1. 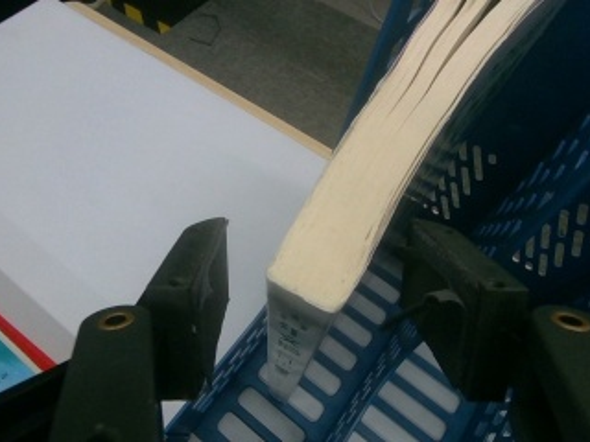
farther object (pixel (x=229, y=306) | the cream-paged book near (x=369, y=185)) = pixel (x=229, y=306)
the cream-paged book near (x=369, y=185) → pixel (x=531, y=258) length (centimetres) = 26.2
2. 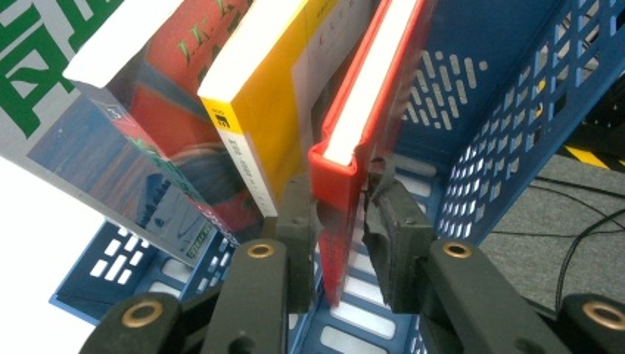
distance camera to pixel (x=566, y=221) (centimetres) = 96.5
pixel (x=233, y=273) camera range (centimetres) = 6.2
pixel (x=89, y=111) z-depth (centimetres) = 16.6
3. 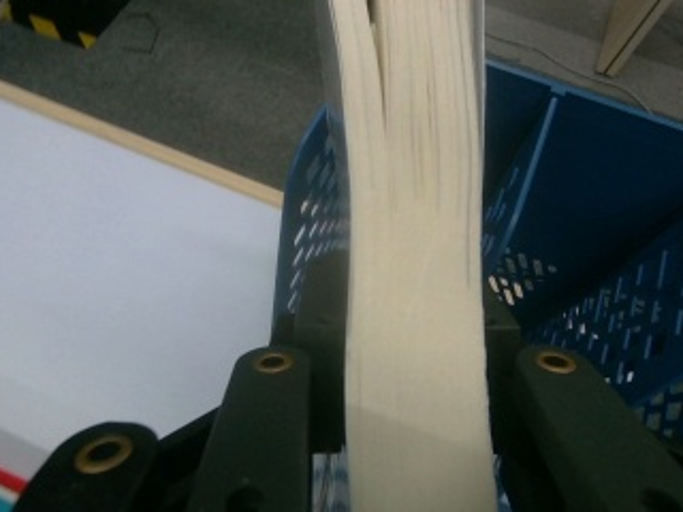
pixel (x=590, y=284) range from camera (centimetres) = 29.0
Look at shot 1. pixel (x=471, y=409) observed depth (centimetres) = 31.4
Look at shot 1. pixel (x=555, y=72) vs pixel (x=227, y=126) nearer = pixel (x=555, y=72)
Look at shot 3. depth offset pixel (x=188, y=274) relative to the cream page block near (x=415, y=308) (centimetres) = 36.5
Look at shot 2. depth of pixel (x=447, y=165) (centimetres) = 33.7
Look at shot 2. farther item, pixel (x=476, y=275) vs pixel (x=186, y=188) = pixel (x=186, y=188)
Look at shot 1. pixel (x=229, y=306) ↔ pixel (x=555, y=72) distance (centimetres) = 27.7
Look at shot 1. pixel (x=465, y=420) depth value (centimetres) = 31.0
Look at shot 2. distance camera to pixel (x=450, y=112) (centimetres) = 28.5
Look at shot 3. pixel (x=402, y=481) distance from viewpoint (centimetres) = 6.8
